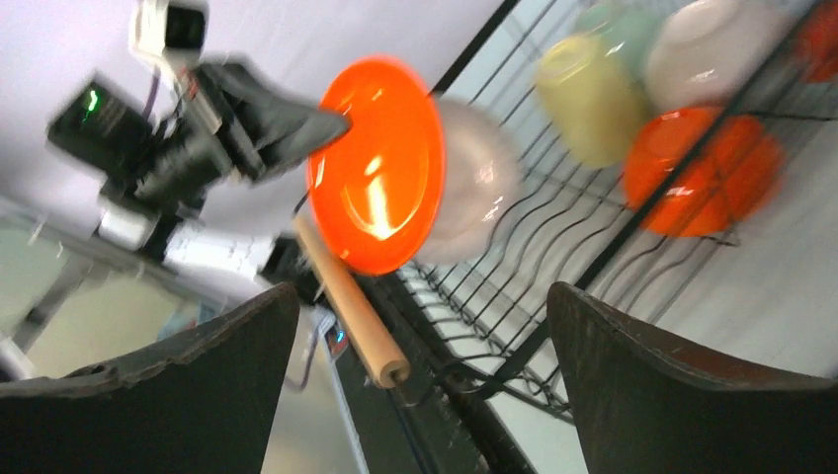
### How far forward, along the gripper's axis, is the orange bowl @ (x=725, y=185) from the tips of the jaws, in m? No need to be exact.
Still 0.13m.

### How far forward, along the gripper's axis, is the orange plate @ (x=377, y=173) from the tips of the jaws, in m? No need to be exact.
Still 0.16m.

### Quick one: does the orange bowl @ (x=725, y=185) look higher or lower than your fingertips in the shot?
The orange bowl @ (x=725, y=185) is higher in the shot.

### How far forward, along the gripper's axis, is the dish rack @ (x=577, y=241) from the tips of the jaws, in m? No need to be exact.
Still 0.18m.

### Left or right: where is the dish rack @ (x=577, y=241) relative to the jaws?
Pretty sure it's right.

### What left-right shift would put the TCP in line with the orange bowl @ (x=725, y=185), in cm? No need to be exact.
Estimate: 21cm to the right.

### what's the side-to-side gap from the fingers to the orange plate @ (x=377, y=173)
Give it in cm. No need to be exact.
It comes to 3cm to the left.

